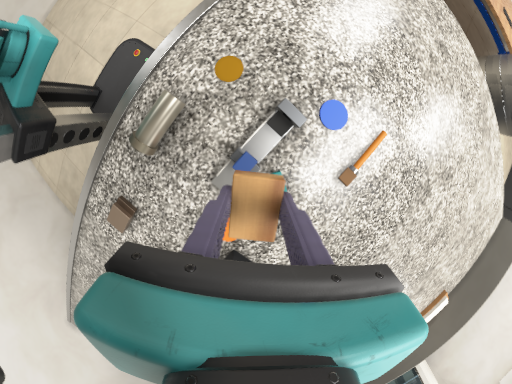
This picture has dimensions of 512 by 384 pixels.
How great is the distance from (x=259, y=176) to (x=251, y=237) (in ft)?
0.216

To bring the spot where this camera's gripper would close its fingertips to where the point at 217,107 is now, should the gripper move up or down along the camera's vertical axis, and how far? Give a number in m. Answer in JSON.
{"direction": "up", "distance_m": 0.182}

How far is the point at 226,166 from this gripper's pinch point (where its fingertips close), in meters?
0.209

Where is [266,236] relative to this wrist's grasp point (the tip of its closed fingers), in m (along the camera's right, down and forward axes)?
(0.011, 0.039, -0.007)

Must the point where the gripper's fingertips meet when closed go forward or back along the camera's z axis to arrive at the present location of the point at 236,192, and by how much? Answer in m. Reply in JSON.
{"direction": "back", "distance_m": 0.024}

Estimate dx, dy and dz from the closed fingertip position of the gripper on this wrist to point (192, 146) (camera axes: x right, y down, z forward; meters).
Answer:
(-0.136, -0.105, 0.189)

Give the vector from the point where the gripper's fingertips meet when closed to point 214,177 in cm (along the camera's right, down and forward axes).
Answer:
(-8.8, -3.8, 20.0)

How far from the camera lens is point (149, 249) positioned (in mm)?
72

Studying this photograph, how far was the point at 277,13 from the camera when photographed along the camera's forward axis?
0.984ft

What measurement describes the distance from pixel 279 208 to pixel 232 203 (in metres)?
0.046

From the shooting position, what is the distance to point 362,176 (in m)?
0.434

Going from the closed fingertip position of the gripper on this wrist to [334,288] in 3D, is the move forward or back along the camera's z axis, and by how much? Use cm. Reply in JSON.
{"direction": "back", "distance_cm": 14.3}

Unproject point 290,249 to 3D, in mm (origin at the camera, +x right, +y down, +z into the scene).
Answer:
(25, 41, 135)

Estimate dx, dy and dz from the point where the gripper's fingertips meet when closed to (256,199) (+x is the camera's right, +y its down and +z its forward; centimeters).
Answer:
(0.1, 0.0, -2.1)

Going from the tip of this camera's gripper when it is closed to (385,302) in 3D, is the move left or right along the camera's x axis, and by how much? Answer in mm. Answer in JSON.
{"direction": "right", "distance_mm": 50}

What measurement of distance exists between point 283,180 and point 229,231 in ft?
0.251

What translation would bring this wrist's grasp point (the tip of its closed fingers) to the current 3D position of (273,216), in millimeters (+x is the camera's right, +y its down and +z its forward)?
(18, 17, -15)

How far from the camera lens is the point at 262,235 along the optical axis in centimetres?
20.1

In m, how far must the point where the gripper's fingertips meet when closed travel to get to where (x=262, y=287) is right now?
0.147

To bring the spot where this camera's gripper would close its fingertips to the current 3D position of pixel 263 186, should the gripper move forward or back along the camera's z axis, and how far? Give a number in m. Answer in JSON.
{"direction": "back", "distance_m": 0.025}
